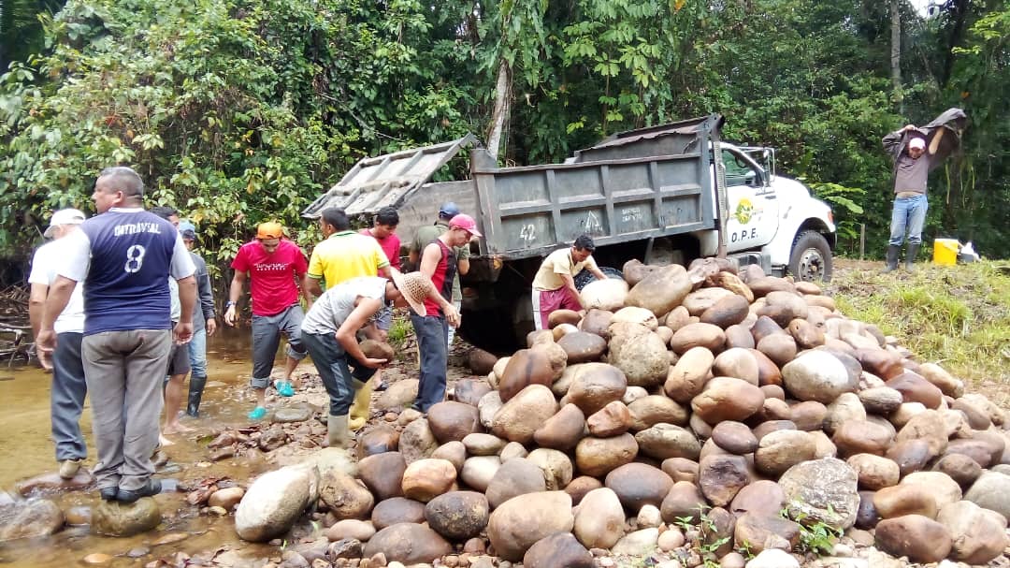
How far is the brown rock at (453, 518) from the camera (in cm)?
347.9
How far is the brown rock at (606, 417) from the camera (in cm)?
376.0
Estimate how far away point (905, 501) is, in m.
3.35
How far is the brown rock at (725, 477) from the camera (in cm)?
344.1
